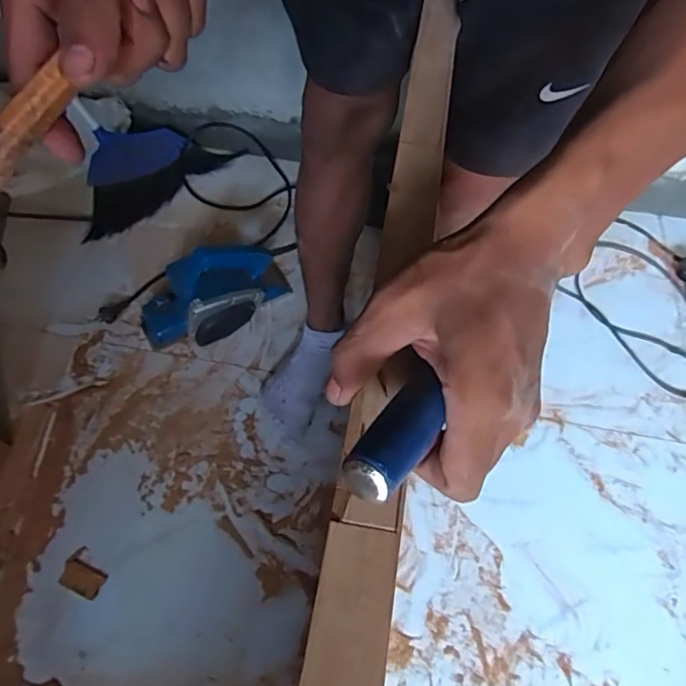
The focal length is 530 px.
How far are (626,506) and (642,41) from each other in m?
0.80

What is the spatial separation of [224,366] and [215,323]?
80 mm

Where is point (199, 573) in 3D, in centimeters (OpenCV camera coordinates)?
(-20.9, 33.6, 77.5)

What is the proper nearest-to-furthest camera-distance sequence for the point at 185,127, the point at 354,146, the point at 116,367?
1. the point at 354,146
2. the point at 116,367
3. the point at 185,127

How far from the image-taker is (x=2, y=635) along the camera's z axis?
71.4 cm

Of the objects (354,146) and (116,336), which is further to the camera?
(116,336)

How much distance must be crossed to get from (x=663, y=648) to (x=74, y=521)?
0.87m

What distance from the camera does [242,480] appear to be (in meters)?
0.85

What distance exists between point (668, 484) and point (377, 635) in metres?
0.85

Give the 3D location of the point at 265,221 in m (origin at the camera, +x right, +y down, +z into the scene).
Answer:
(-0.169, -0.262, 1.148)

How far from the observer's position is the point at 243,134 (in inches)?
48.59

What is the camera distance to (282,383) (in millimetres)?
901

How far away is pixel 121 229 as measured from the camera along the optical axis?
1.12 metres

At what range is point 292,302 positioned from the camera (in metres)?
1.04

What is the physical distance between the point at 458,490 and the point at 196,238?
993 mm

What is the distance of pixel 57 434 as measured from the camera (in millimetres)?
883

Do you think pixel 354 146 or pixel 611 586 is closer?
pixel 354 146

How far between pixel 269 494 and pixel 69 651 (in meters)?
0.33

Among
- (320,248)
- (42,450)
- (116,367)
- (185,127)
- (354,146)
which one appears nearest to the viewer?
(354,146)

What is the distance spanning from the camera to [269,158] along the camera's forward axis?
126.6cm

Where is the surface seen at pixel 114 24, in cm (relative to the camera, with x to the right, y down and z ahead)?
(-10.0, -13.9, 23.2)

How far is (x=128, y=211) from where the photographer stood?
113.7 cm

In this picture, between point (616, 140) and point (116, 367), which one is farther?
point (116, 367)
